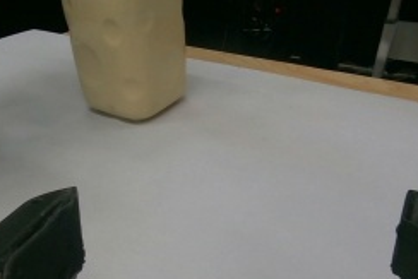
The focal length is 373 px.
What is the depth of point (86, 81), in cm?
34.1
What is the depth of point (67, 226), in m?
0.085
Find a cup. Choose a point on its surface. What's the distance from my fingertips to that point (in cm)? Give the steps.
Where the fingertips would meet: pixel (229, 216), depth: about 11.2 cm
Cup: pixel (125, 50), depth: about 29.7 cm
Forward = object depth - fingertip depth = 29.7 - 11.2 = 18.5 cm
Right of the fingertips: about -6.8 cm
Down from the fingertips: about -11.9 cm
Straight-line distance = sqrt(forward^2 + right^2 + down^2) = sqrt(18.5^2 + (-6.8)^2 + (-11.9)^2) = 23.0 cm
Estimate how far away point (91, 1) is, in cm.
28.8
